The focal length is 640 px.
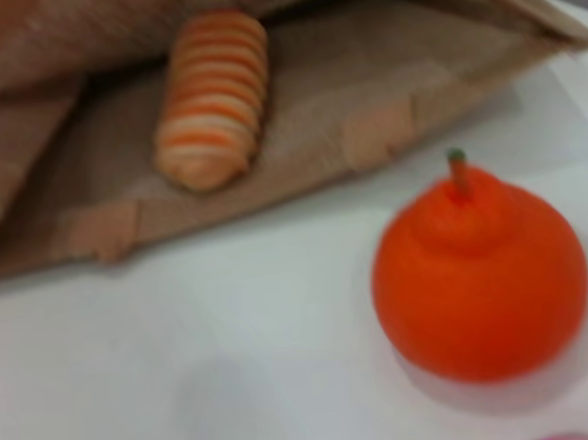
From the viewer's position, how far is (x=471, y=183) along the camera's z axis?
22.4cm

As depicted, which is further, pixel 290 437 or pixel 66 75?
pixel 66 75

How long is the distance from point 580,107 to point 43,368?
0.309m

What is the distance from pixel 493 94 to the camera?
1.221ft

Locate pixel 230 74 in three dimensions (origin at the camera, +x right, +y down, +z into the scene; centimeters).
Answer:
(-3.6, -8.2, 35.9)

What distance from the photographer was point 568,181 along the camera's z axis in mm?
319

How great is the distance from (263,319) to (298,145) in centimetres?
10.4

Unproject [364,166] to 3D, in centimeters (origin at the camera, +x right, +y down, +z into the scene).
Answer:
(3.6, -2.8, 33.1)

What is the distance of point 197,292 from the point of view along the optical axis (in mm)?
323

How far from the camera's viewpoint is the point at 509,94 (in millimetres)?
369

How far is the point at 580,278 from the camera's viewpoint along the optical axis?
9.24 inches

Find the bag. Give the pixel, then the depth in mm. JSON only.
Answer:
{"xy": [39, 41], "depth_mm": 336}

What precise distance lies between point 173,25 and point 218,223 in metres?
0.123

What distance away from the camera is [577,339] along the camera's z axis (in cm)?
26.4

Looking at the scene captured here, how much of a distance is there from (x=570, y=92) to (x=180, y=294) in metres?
0.240

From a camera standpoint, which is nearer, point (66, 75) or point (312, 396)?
point (312, 396)

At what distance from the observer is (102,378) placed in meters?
0.299
